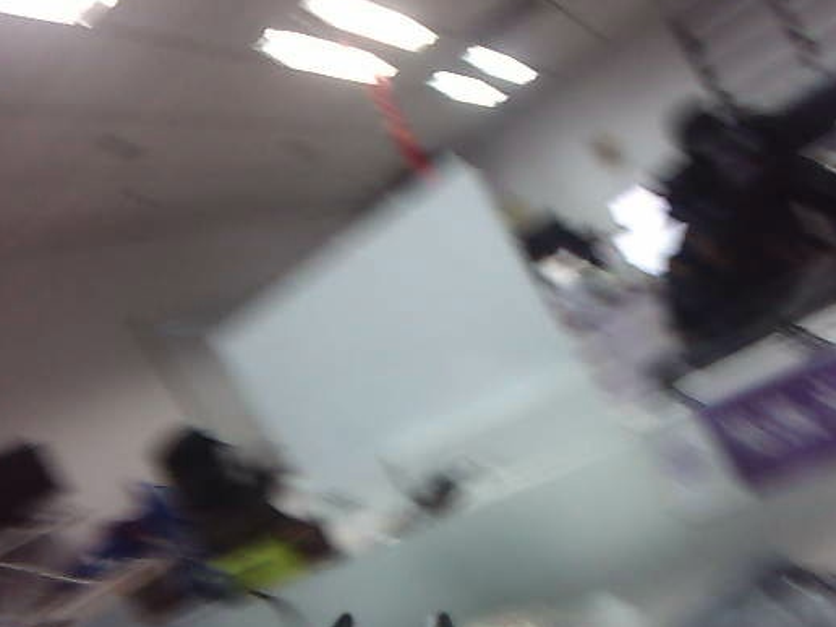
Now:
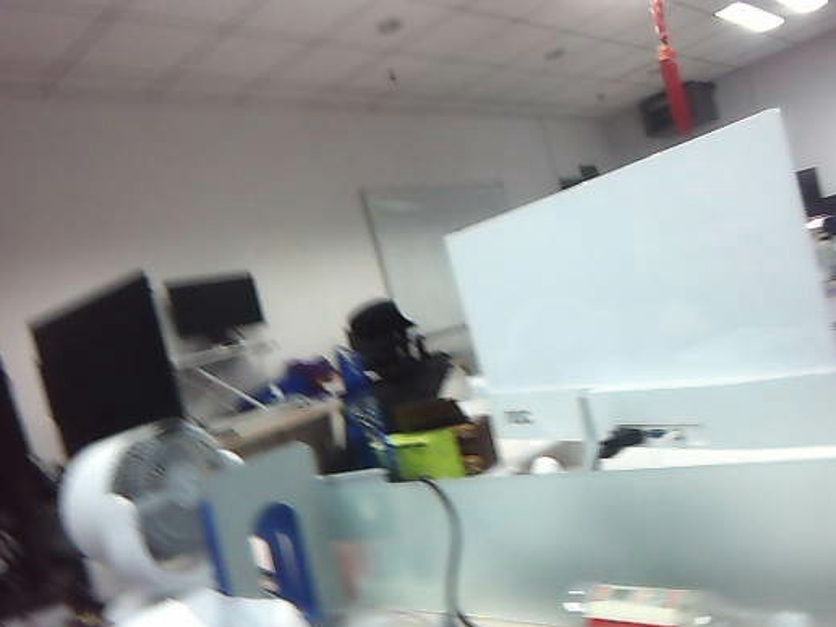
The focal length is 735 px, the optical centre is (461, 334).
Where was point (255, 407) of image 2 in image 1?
[72, 585]
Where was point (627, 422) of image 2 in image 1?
[436, 474]
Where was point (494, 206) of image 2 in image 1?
hidden
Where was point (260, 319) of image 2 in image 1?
[57, 489]
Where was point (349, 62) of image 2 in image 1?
[95, 198]
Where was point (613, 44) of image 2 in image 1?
[359, 135]
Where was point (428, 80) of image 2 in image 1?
[186, 200]
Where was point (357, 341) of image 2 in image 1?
[173, 478]
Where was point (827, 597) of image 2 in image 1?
[630, 574]
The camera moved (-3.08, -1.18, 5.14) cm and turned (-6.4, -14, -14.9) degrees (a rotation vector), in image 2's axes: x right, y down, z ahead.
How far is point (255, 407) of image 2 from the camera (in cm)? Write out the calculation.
Same point in image 1: (72, 585)
Lens distortion: small
Without the rotation = (72, 585) rotated by (6.4, 14, 14.9) degrees = (250, 405)
Shift in x = 250 - 255 = -5 px, too small to triangulate
Depth by eye ≈ 419.5 cm
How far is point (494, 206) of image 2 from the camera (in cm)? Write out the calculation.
Same point in image 1: hidden, so can't triangulate
Depth by eye ≈ 591.9 cm
